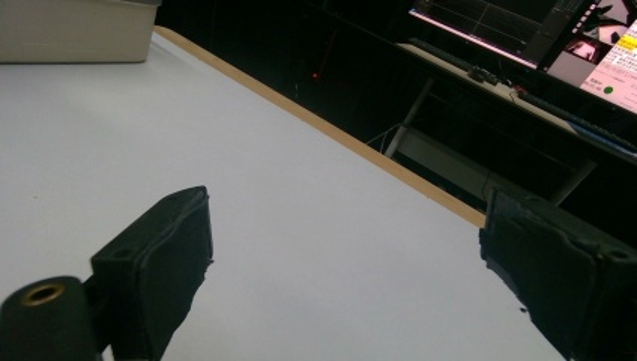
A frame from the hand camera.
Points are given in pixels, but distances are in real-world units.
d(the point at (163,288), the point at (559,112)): 61.0 in
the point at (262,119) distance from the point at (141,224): 14.2 in
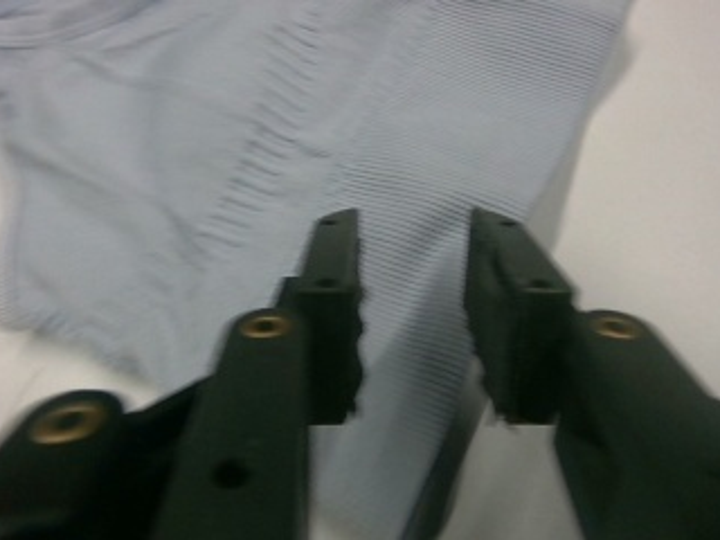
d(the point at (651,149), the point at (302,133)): 3.9 in
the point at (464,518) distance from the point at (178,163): 5.0 in
